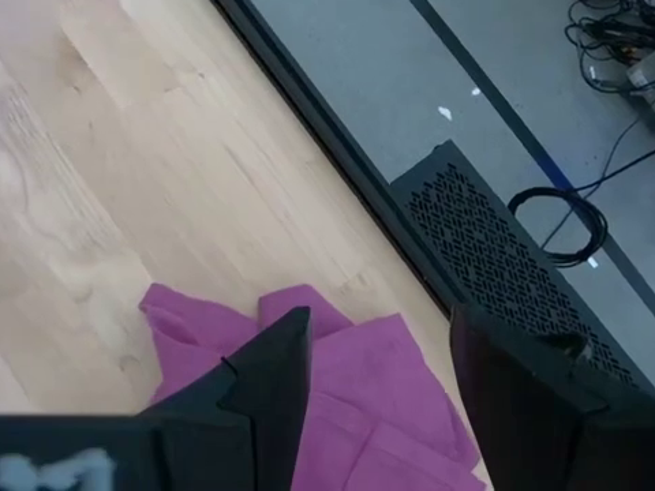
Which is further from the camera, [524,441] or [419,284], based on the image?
[419,284]

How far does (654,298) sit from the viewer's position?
149.5 centimetres

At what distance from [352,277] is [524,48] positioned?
171.8cm

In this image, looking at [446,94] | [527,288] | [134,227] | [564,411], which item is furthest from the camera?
[446,94]

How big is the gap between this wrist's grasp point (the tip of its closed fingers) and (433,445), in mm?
206

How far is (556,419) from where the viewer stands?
0.202ft

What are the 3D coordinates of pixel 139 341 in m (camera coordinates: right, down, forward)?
(-0.119, 0.061, 0.281)

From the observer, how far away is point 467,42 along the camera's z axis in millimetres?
1599

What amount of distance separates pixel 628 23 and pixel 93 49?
2305 millimetres

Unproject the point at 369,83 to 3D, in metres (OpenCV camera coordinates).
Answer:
(0.135, -0.523, 1.428)

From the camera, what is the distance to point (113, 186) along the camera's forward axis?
11.94 inches

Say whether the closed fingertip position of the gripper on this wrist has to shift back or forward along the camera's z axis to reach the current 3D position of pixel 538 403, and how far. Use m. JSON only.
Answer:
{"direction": "back", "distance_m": 0.043}

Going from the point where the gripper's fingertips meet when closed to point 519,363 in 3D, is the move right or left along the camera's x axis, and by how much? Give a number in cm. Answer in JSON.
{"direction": "right", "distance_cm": 1.9}

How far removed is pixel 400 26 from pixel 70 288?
1.546 m

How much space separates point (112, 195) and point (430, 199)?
0.501 meters

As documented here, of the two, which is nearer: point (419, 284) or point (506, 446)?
point (506, 446)

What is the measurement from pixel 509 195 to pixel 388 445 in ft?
4.430

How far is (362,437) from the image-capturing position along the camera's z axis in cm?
26.1

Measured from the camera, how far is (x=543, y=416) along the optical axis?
0.065 metres

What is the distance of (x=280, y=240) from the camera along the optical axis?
12.74 inches

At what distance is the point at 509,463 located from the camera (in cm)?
7.5

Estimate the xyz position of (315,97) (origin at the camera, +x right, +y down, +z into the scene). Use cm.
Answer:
(-0.9, -11.6, 34.6)

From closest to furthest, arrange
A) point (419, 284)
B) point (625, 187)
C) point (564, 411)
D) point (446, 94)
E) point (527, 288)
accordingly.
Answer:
1. point (564, 411)
2. point (419, 284)
3. point (527, 288)
4. point (446, 94)
5. point (625, 187)

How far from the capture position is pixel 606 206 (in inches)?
61.23

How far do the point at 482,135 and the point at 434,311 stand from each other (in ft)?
4.295

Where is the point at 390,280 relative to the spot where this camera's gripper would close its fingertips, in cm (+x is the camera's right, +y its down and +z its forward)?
(3.5, 0.7, 22.9)

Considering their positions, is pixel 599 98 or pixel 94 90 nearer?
pixel 94 90
